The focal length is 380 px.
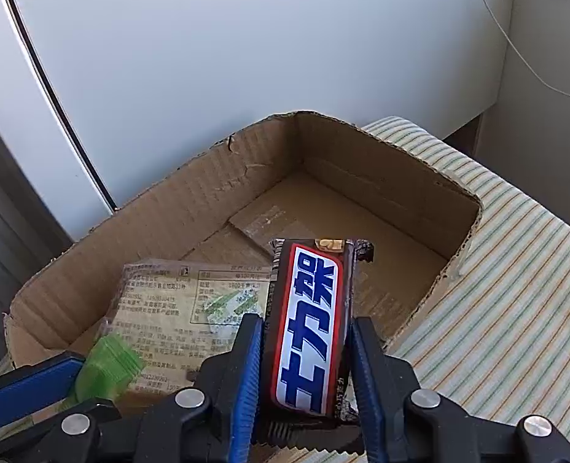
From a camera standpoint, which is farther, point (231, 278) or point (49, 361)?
point (231, 278)

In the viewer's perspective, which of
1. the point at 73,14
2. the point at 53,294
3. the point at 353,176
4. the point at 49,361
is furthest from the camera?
the point at 353,176

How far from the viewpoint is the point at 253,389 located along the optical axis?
0.310 ft

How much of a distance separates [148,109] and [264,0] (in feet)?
0.385

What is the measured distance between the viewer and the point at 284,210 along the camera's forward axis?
284 mm

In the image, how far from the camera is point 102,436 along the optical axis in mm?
65

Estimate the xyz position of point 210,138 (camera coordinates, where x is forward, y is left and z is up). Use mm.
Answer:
(291, 59, 74)

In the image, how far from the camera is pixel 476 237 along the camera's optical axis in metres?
0.249

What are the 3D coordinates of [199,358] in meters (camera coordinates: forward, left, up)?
(0.178, 0.043, -0.063)

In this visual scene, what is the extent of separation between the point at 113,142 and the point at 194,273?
11.5 centimetres

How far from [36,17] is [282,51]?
19.0 cm

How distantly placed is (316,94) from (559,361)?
0.294m

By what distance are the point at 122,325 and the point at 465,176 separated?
0.276 meters

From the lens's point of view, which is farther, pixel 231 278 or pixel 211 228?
pixel 211 228

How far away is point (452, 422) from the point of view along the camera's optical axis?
6.6 cm

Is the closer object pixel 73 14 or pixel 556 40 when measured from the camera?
pixel 73 14

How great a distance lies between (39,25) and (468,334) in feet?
1.035

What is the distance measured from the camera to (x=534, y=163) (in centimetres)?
55.8

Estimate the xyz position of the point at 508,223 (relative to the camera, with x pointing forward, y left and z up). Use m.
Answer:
(0.250, -0.168, 0.006)

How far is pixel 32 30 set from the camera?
0.159 m

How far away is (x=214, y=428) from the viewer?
72mm

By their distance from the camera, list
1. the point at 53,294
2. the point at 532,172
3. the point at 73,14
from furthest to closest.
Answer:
1. the point at 532,172
2. the point at 53,294
3. the point at 73,14

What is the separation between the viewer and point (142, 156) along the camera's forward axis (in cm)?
26.1
